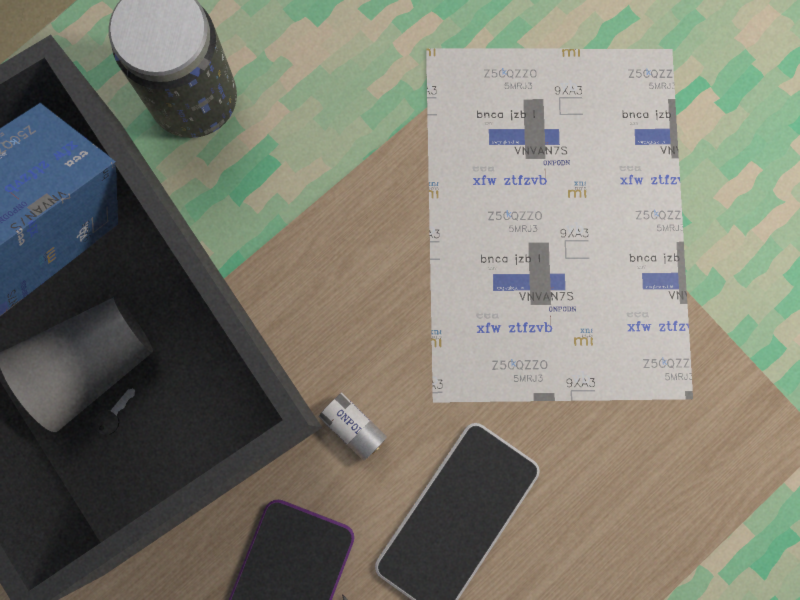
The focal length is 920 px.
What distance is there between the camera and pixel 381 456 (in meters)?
0.726

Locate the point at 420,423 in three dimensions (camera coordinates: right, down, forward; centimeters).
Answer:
(1.6, 9.8, 73.1)

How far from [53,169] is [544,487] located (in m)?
0.430

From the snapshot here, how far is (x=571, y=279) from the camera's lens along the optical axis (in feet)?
2.466

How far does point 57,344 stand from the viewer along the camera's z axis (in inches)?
26.08

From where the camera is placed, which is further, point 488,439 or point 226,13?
point 226,13

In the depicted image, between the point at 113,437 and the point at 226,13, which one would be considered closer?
the point at 113,437

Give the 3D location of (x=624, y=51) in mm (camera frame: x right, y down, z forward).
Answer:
(191, -211, 782)

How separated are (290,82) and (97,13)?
173 millimetres

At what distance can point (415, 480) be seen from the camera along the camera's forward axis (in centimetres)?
72.4

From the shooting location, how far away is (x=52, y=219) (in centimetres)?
56.0

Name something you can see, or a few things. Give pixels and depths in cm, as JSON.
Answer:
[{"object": "jar", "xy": [174, 64], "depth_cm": 63.1}]

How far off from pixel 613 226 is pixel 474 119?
0.146 meters

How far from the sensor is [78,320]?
0.674 m

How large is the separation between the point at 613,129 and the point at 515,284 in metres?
0.157

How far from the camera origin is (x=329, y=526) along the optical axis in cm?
70.9

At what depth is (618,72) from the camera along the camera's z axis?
0.779 meters

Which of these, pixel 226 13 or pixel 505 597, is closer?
pixel 505 597
